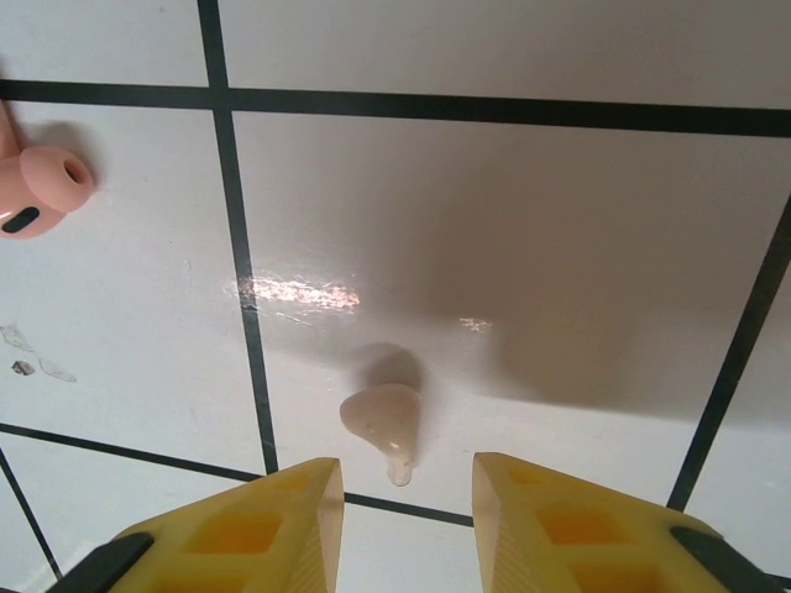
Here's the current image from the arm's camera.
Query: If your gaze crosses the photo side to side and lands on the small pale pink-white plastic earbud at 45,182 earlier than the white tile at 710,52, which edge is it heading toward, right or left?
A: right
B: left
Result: A
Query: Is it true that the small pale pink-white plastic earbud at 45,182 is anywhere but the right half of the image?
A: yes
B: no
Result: A
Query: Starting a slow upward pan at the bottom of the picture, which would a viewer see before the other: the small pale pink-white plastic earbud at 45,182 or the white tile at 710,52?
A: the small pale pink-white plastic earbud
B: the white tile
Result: A
